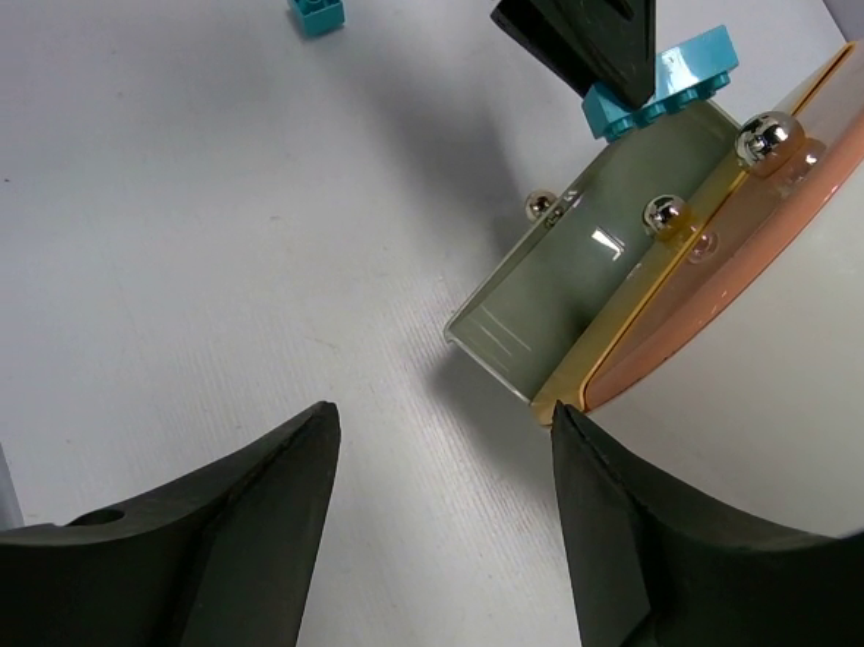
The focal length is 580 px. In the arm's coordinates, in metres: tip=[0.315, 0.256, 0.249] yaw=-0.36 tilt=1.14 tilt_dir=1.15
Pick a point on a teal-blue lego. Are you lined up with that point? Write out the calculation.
Teal-blue lego: at (691, 70)
Where the gripper would land, going straight down: (412, 465)
Error right in the picture ≈ 0.114 m
Error up in the picture ≈ 0.166 m
Picture right, in the arm's axes = (cos(yaw), sin(yaw)) = (cos(-0.36), sin(-0.36)) = (0.936, -0.352)
Picture up, in the arm's axes = (-sin(yaw), cos(yaw)) = (0.352, 0.936)
Move = error right × picture right + error up × picture up = 0.114 × (0.936, -0.352) + 0.166 × (0.352, 0.936) = (0.165, 0.115) m
Goal = tip + move = (0.315, 0.256) + (0.165, 0.115) = (0.480, 0.371) m
Length of the move = √(0.165² + 0.115²) = 0.201 m
Lined up (within 0.02 m)? 0.201 ≥ 0.02, so no
